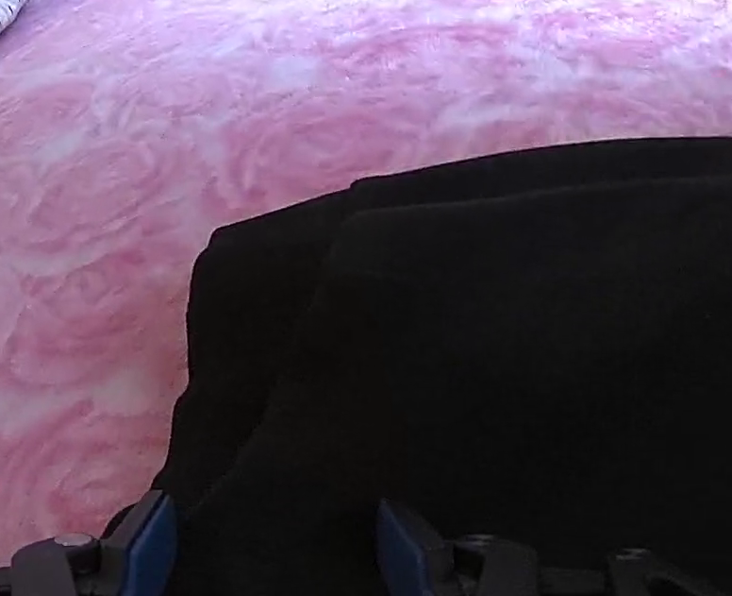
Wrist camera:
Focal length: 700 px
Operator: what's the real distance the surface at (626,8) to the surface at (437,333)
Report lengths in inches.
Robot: Around 12.6 in.
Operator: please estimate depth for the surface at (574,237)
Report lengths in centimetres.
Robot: Around 18.8 cm.
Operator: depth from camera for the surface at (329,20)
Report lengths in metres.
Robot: Around 0.459 m.
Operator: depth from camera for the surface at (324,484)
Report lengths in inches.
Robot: Around 5.9 in.
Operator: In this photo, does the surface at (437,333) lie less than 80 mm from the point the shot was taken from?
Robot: No.
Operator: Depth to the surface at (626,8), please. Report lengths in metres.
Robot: Around 0.387 m.
